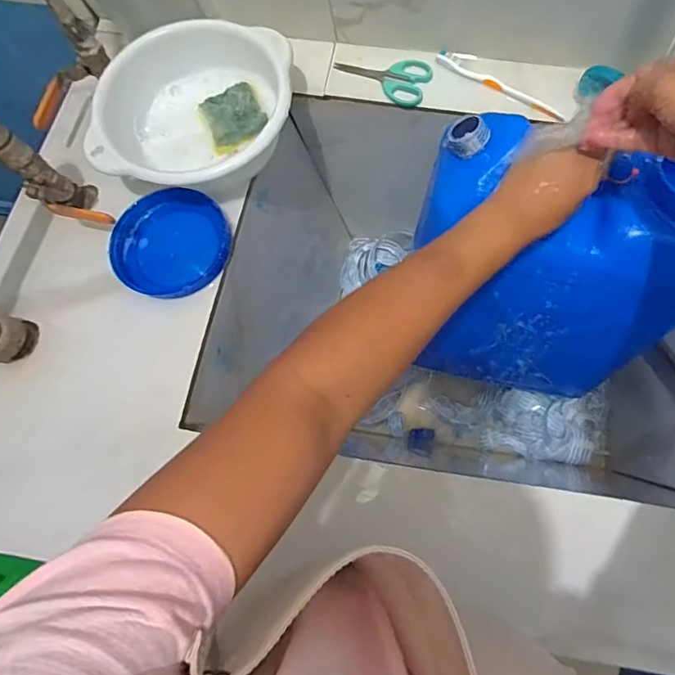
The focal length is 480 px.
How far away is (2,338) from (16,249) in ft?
0.399

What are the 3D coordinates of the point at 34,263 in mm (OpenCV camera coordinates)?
(-325, -88, 575)

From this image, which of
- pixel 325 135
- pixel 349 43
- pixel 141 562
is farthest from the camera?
pixel 325 135

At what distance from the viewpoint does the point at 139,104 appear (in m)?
0.557

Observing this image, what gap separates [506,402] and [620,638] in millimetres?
454

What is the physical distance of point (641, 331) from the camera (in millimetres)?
514

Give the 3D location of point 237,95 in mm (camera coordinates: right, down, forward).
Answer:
(-115, -286, 552)

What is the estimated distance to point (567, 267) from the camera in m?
0.451

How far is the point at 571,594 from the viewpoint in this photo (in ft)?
1.399

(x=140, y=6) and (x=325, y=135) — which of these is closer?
(x=140, y=6)

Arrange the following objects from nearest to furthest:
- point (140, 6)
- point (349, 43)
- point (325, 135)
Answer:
point (140, 6) < point (349, 43) < point (325, 135)

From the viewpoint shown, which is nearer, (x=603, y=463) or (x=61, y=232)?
(x=61, y=232)

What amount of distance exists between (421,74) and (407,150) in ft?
0.868

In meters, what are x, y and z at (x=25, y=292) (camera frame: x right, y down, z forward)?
(-0.327, -0.055, 0.568)

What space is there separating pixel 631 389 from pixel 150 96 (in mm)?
830

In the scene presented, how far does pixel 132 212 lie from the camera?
0.548 metres

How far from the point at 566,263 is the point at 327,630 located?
0.369 meters

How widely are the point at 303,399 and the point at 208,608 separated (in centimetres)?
10.4

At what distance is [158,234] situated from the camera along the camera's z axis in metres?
0.561

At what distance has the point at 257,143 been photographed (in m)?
0.480

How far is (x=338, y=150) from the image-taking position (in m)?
0.788

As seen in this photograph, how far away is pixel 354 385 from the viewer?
316mm

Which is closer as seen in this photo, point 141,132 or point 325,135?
point 141,132
